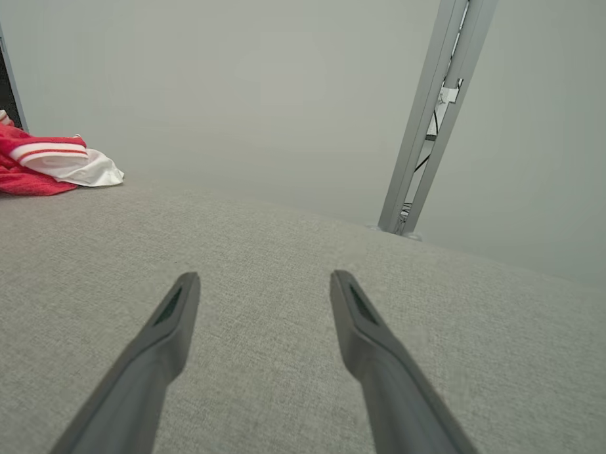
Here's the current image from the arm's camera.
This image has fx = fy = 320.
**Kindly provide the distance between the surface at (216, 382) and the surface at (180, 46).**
67.8cm

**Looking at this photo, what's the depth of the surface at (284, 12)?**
55.8cm

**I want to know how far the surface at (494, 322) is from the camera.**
23.4cm

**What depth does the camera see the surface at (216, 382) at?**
15.0cm

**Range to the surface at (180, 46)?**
63.1cm

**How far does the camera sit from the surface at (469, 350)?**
20.3cm

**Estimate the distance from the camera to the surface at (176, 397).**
13.9cm

